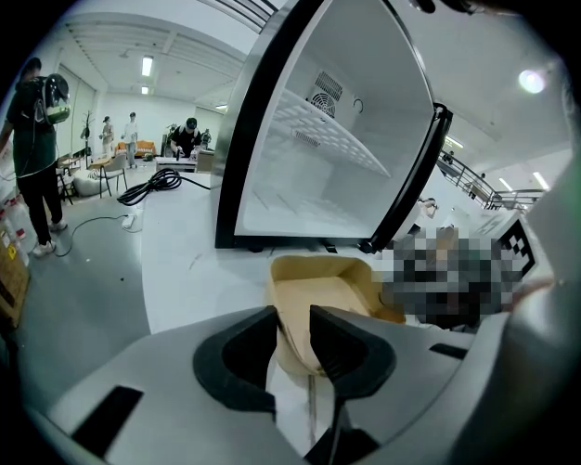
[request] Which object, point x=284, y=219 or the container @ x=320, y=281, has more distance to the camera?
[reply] Point x=284, y=219.
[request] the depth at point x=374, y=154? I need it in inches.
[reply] 14.0 inches.
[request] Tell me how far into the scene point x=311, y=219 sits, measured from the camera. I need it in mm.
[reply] 284 millimeters.
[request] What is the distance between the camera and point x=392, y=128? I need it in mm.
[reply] 299 millimeters.
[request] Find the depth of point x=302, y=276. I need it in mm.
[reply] 158 millimeters.
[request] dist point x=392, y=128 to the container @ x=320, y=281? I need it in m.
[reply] 0.465 meters.
